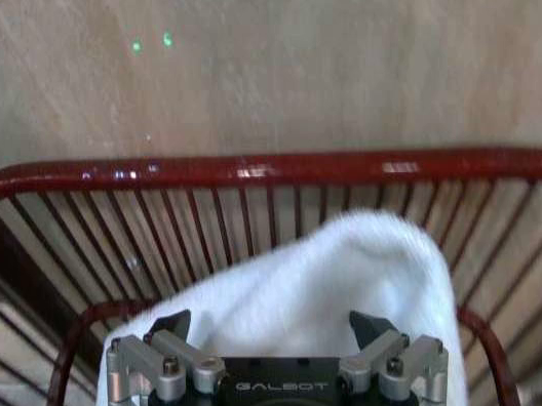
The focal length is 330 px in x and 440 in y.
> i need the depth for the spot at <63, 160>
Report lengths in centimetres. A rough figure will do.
23 centimetres.
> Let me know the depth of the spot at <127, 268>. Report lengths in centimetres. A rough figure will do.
29 centimetres.
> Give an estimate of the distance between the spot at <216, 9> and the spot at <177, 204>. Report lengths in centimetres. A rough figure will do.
11 centimetres.
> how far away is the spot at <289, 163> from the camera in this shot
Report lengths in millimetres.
209 millimetres.
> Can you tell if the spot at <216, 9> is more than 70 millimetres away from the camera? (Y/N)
Y.
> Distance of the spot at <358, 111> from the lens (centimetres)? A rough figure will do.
20 centimetres.
